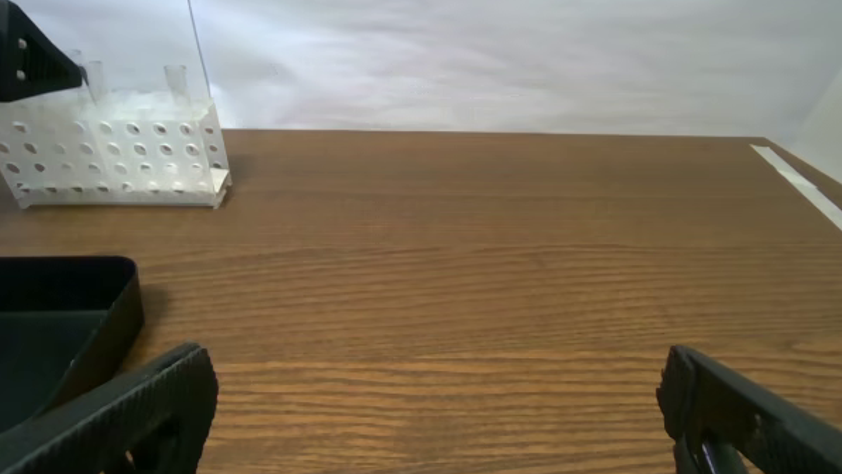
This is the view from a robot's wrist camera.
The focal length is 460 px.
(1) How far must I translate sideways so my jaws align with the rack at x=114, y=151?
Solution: It's 29.9 cm to the left.
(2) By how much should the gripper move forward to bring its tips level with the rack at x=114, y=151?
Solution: 28.1 cm in the pointing direction.
